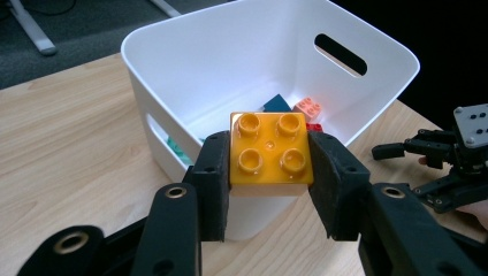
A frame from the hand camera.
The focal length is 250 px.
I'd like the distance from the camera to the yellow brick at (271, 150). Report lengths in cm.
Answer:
9.8
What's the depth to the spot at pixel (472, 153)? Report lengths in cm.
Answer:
25.5
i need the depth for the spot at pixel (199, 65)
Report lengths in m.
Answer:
0.284
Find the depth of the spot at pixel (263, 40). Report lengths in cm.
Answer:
33.5
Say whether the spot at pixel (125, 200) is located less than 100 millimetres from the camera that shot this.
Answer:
No.
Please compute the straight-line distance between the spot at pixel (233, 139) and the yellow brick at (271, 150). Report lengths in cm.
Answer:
1.6
